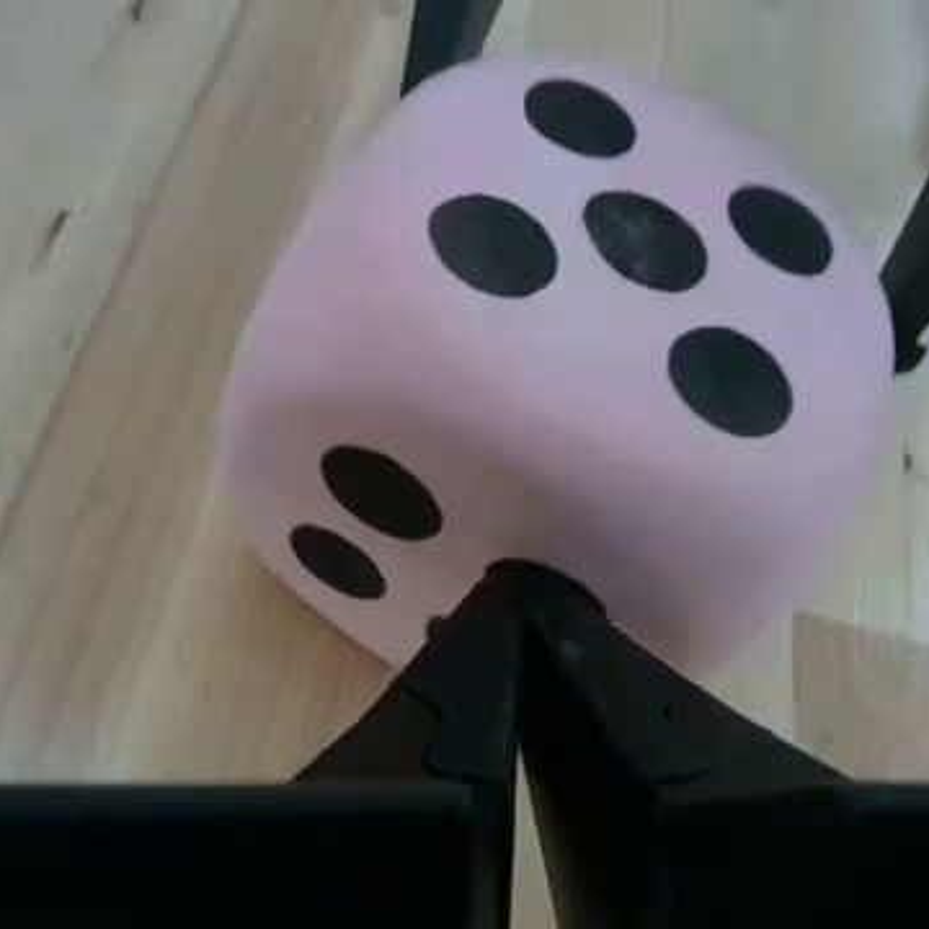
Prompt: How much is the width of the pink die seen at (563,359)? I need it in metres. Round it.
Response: 0.08 m

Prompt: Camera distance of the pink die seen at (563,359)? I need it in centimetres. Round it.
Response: 9 cm

